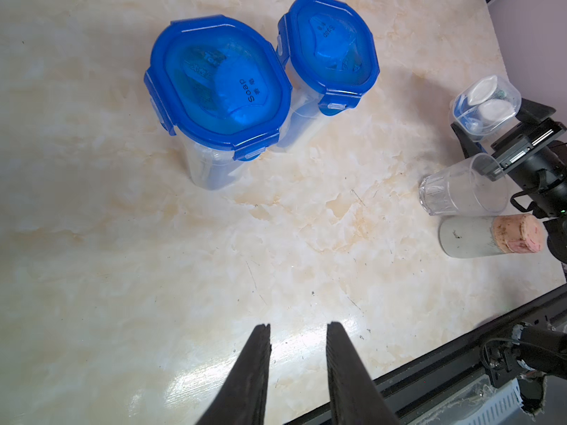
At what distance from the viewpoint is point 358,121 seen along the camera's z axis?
1.196 ft

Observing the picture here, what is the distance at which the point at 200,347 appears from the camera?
25.3 cm

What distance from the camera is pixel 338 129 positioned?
350 mm

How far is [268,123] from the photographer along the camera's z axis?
0.15m

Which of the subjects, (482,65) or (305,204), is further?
(482,65)

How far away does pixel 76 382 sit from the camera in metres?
0.22

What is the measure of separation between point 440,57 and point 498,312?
472 millimetres

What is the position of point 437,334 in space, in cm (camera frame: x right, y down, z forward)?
(23.6, 17.4, 35.8)

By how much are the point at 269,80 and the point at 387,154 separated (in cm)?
28.1

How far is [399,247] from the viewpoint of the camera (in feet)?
1.17

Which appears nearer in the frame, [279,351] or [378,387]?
[279,351]

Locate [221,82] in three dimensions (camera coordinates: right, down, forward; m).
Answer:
(-0.038, -0.075, 0.145)

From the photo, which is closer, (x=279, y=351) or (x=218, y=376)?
(x=218, y=376)

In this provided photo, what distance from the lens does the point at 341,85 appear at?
0.575ft

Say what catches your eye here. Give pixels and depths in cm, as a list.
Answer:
- toiletry kit [483, 92]: 29.5 cm

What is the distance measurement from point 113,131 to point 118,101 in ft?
0.10

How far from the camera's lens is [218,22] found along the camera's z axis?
0.491 feet

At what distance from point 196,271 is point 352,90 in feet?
0.73
